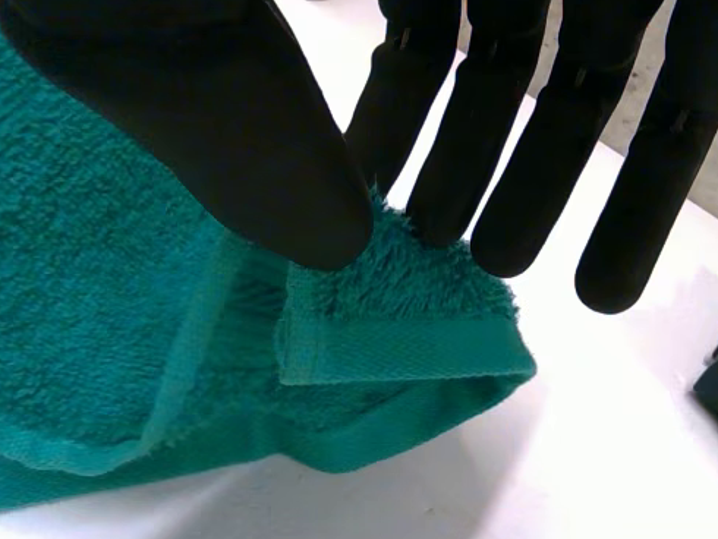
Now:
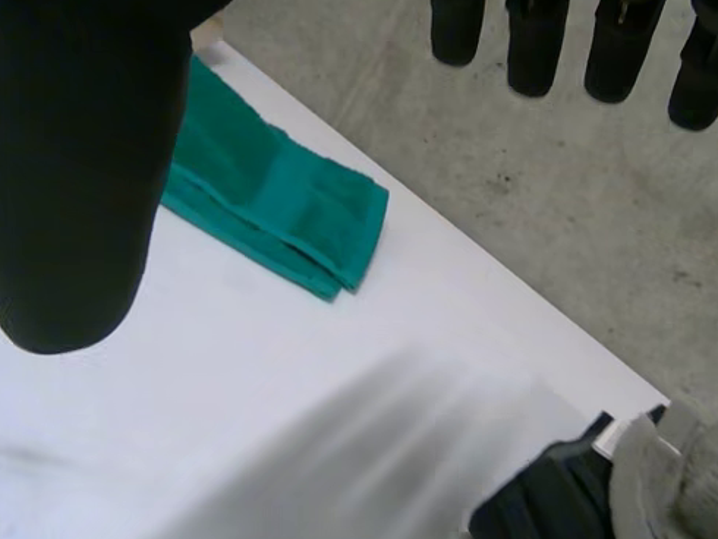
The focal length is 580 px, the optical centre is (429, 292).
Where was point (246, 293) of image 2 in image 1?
hidden
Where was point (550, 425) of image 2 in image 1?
out of view
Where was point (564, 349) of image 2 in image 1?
[710, 237]
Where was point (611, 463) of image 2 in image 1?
out of view
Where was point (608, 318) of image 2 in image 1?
out of view
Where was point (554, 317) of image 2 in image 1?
[691, 207]
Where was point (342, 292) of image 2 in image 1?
hidden
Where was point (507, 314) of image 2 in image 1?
hidden
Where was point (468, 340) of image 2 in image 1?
hidden
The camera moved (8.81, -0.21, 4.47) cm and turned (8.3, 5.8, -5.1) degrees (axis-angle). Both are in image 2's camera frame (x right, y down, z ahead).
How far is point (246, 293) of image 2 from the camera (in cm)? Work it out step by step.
Same point in image 1: hidden, so can't triangulate
Depth ≈ 32.3 cm
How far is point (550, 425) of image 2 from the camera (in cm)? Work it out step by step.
Same point in image 1: out of view, so can't triangulate
Depth ≈ 40.7 cm
